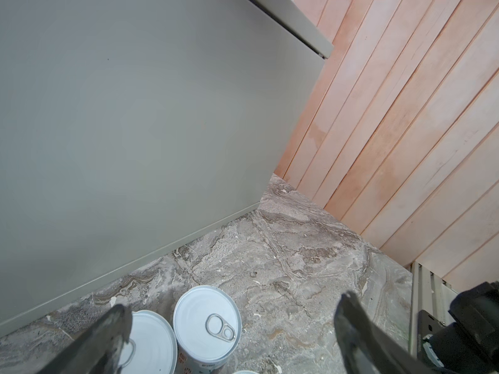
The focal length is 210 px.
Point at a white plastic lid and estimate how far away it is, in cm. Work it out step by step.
Position in the image: (208, 323)
Endpoints: (179, 344), (234, 303)
Apparent size = sqrt((234 - 179)^2 + (344 - 303)^2) = 69 px
True size: about 7.2 cm
Depth = focal length * true size / apparent size = 210 * 7.2 / 69 = 21.9 cm
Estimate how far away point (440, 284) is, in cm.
55.8
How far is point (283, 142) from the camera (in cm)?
44.6
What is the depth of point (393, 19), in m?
0.565
